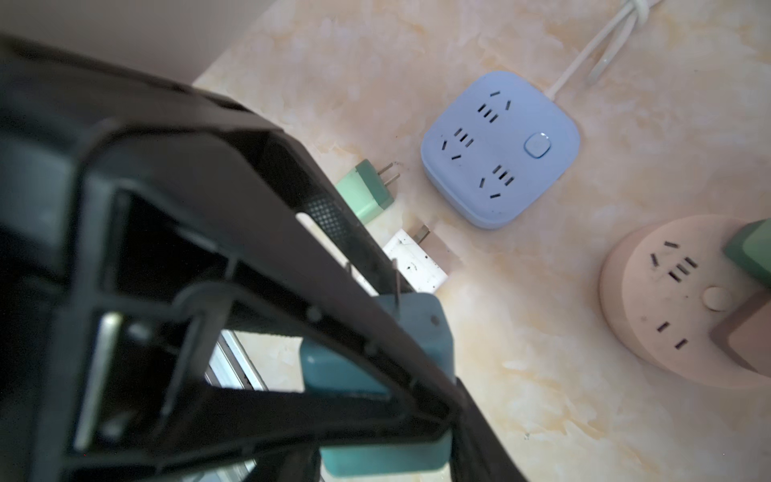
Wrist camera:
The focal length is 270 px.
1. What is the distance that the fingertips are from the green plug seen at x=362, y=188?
16.9 cm
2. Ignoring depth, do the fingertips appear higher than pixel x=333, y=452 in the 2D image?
yes
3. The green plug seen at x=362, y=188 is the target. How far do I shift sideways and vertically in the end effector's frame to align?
left: 1.5 cm, then up: 2.2 cm
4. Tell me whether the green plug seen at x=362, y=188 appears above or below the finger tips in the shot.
above
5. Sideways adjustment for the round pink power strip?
right: 18.9 cm
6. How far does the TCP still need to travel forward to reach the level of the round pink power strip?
8.0 cm
